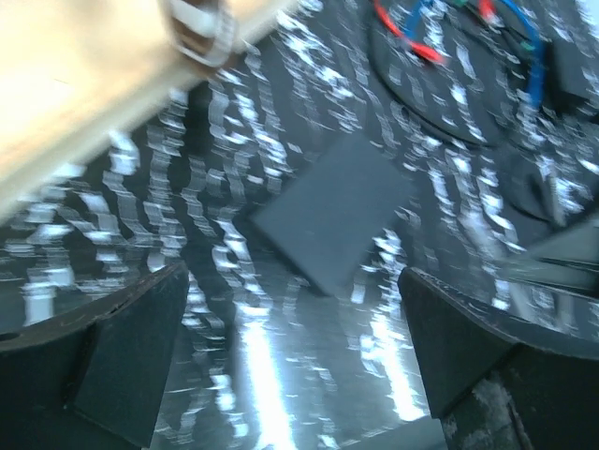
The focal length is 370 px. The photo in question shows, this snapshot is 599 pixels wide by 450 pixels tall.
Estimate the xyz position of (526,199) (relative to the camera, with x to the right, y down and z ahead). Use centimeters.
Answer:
(29.7, -3.8, 47.6)

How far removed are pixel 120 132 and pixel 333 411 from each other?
12.62 inches

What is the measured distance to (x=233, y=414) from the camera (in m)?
0.30

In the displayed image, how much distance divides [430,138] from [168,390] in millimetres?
398

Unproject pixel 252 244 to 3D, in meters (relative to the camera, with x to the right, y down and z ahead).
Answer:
(-0.046, 0.015, 0.346)

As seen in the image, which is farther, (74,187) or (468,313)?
(74,187)

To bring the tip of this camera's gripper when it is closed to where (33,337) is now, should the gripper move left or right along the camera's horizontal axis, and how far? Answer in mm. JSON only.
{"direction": "left", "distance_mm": 52}

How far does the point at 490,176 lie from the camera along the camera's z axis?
0.47m

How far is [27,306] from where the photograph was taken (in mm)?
278

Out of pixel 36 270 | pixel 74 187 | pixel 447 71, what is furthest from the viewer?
pixel 447 71

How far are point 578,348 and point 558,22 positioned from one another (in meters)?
0.78

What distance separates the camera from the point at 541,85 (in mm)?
554

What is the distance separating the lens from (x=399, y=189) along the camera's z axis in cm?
38.5

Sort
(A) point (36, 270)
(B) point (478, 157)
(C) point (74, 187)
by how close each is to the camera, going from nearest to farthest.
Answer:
(A) point (36, 270)
(C) point (74, 187)
(B) point (478, 157)

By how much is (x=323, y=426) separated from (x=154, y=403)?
0.797 feet

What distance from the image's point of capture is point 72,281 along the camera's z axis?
29.2 centimetres

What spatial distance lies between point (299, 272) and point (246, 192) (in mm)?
94

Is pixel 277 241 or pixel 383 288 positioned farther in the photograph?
pixel 383 288

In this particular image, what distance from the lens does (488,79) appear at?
0.52 metres

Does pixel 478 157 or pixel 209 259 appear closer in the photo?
pixel 209 259

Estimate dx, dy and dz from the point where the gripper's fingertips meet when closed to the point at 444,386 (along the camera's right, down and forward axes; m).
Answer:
(0.045, 0.028, -0.041)

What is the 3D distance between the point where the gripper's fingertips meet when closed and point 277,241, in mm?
181

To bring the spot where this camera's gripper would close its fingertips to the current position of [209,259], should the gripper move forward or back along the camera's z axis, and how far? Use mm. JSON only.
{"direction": "forward", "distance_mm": 181}

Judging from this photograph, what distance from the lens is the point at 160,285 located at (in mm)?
118

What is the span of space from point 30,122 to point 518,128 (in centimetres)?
58.1

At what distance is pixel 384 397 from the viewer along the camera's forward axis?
342 mm

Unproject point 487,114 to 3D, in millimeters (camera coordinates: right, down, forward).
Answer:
(257, -157, 500)
